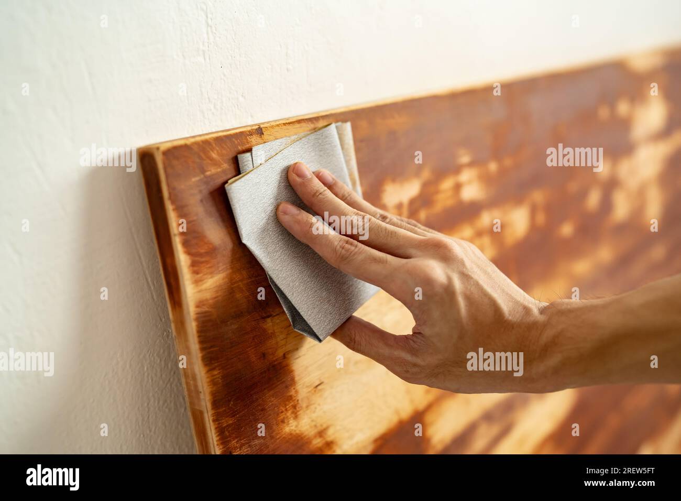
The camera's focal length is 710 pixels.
| sensor-to-folded sandpaper located at (282, 249) distance (cm) | 39.7 |
| Euclidean distance the spot at (151, 425) to the folded sandpaper located at (282, 249) (cm) | 12.9 |
| 3D dist the spot at (282, 60) to the spot at (62, 270) (cm) | 18.3 |
| closer one (the spot at (62, 270), the spot at (282, 60)) | spot at (62, 270) |
| the spot at (151, 425) z distance from camera (cm) | 41.3 |
